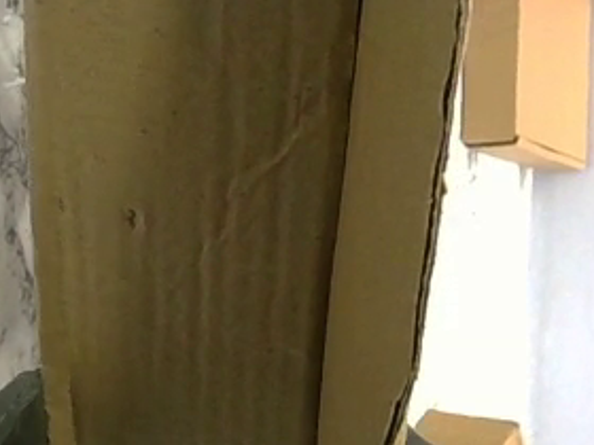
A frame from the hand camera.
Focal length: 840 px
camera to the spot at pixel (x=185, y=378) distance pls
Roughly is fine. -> Approximately 12 centimetres.
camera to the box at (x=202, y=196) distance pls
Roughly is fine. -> Approximately 11 centimetres.
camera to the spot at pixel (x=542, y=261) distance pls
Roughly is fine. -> Approximately 61 centimetres.
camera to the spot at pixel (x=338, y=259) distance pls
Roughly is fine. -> Approximately 11 centimetres.
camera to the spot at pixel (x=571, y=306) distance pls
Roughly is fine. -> Approximately 59 centimetres.
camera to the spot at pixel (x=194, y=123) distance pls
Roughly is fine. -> Approximately 11 centimetres.
